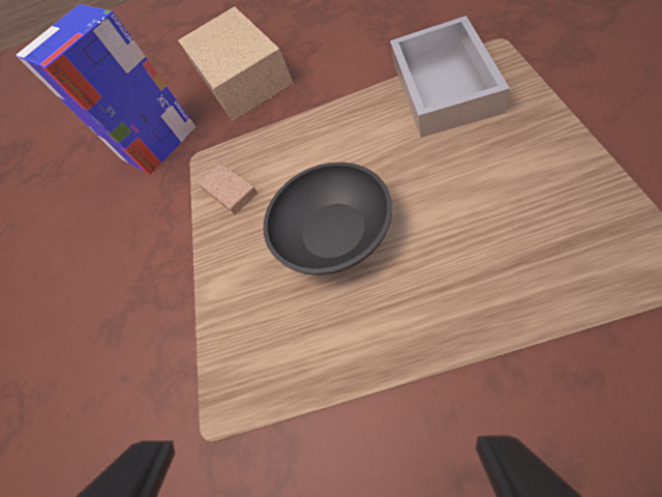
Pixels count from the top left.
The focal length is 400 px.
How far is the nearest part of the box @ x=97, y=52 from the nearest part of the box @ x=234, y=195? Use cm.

7.5

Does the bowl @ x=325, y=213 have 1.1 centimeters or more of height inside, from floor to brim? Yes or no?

Yes.

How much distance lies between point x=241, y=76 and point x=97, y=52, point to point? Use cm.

12.1

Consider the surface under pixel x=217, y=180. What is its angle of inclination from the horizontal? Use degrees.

0

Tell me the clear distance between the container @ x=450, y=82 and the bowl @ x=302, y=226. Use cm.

6.3

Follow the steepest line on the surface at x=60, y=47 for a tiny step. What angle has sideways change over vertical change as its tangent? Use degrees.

89

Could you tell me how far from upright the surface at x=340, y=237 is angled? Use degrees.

90

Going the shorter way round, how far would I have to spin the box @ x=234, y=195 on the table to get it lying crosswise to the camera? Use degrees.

44

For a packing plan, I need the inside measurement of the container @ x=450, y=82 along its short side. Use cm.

5.8

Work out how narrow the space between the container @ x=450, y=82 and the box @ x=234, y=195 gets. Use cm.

14.8

